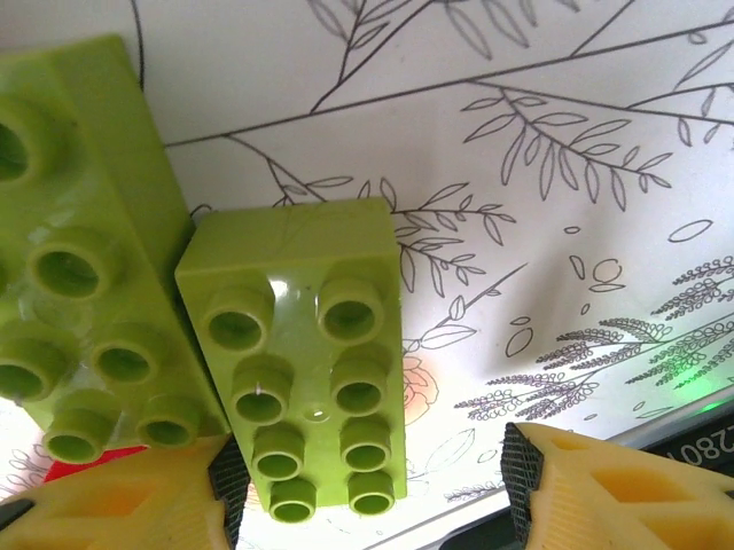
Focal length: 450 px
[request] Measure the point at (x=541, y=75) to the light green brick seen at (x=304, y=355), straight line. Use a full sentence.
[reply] A straight line from the point at (x=541, y=75) to the light green brick seen at (x=304, y=355) would be 0.057 metres long.
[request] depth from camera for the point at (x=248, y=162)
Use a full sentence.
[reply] The range from the camera to the point at (x=248, y=162) is 0.072 metres.
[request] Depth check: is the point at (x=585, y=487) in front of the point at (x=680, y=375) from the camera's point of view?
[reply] yes
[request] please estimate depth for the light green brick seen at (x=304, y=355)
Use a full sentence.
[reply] From the lens, the light green brick seen at (x=304, y=355) is about 0.071 metres away.
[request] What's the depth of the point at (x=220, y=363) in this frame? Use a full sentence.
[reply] The camera is separated from the point at (x=220, y=363) by 0.069 metres.
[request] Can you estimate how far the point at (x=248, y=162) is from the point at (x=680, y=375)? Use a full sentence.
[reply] The Euclidean distance from the point at (x=680, y=375) to the point at (x=248, y=162) measures 0.112 metres.
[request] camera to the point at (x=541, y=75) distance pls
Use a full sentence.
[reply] From where the picture was taken, the point at (x=541, y=75) is about 0.068 metres away.
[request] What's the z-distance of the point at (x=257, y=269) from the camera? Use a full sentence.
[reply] Seen from the camera, the point at (x=257, y=269) lies at a depth of 0.062 metres.
